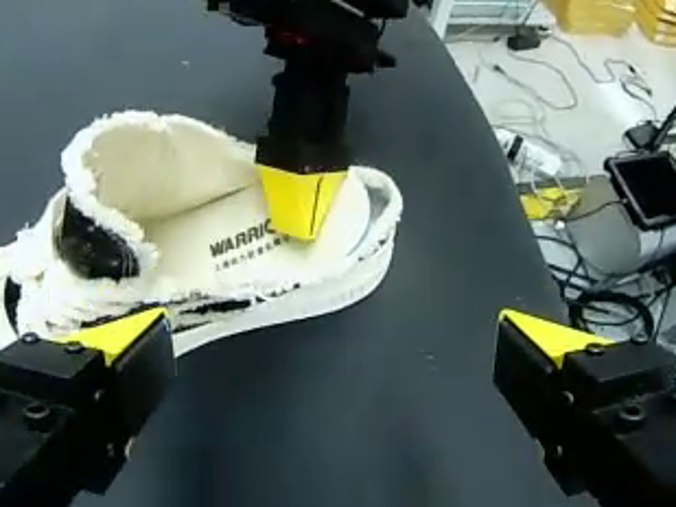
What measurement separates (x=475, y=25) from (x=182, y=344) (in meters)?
1.826

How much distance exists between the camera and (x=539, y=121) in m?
1.487

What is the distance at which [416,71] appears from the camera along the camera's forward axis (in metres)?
0.380

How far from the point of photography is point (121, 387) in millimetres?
83

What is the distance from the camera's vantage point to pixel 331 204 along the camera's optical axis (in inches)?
9.54

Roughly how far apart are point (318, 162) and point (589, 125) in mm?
1664

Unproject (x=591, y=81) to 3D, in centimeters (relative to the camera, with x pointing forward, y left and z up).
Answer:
(164.6, -108.5, 67.6)

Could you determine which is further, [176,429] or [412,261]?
[412,261]

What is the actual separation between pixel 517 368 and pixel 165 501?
195 mm

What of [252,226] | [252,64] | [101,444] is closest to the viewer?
[101,444]

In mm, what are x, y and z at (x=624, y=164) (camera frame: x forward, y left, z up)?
(911, -665, 173)

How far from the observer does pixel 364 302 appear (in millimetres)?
271

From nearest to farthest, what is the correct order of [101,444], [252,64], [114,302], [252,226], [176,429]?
[101,444]
[114,302]
[176,429]
[252,226]
[252,64]

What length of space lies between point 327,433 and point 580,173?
1.451m

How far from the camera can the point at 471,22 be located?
1.616 m

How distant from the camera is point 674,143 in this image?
56.80 inches

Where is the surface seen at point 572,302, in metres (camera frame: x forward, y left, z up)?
(1.002, -0.550, -0.140)

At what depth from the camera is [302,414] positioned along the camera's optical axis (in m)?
0.238

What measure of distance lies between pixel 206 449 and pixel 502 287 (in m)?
0.199

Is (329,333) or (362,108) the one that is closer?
(329,333)

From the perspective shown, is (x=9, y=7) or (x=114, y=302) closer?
(x=114, y=302)

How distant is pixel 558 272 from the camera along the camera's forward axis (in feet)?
3.424

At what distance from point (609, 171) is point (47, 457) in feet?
3.604
